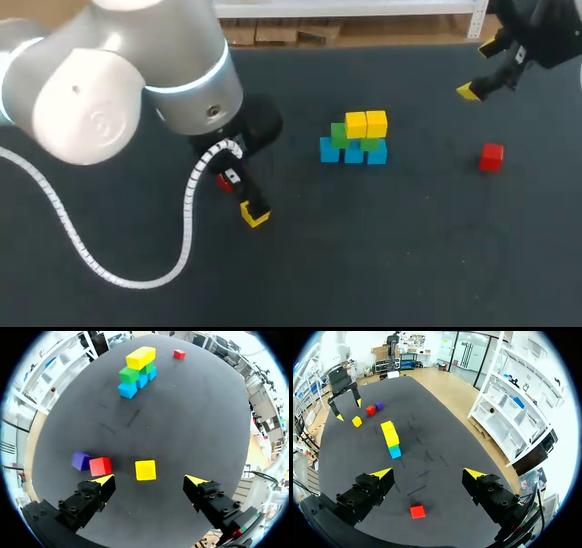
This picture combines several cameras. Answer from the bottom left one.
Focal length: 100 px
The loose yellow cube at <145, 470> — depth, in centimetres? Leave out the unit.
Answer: 14
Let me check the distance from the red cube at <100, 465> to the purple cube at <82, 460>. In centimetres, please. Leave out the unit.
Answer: 4
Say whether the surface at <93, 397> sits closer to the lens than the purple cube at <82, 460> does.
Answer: Nope
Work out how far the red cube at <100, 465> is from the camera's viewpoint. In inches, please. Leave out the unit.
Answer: 6
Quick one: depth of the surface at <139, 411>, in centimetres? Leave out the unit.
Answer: 19
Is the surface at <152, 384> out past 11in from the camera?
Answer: Nope
